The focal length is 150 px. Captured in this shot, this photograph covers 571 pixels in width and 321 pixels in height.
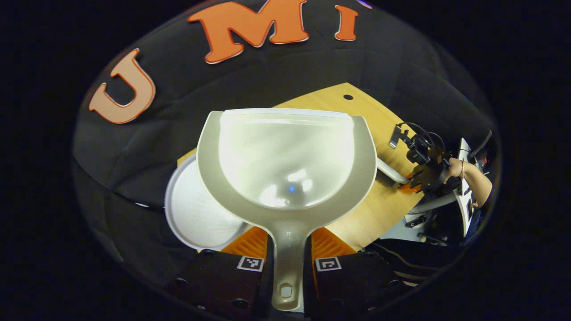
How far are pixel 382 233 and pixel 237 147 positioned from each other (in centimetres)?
44.4

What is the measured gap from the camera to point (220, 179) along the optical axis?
0.146 meters

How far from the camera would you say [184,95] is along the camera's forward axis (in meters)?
0.291

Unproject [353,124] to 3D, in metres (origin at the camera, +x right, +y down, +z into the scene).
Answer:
(0.091, -0.057, 0.167)

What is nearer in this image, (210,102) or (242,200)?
(242,200)

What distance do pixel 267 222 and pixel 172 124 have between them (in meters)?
0.467

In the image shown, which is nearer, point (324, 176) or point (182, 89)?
point (324, 176)

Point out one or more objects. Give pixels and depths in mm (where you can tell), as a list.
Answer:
- wooden desktop (379, 209): 327 mm
- small broom (390, 171)
- white garbage bin (192, 214)
- pale grey dustpan (285, 160): 166 mm

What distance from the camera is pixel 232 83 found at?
0.345 meters

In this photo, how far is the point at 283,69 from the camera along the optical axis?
37.5 cm

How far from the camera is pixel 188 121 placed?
376mm

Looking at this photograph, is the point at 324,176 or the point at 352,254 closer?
the point at 352,254

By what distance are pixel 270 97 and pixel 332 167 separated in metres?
0.425

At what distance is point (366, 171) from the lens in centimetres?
14.0

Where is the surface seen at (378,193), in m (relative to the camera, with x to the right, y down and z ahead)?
(0.283, 0.108, 0.352)

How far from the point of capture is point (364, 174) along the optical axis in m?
0.140

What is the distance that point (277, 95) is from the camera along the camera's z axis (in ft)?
1.548

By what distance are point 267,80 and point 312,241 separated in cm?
48.8
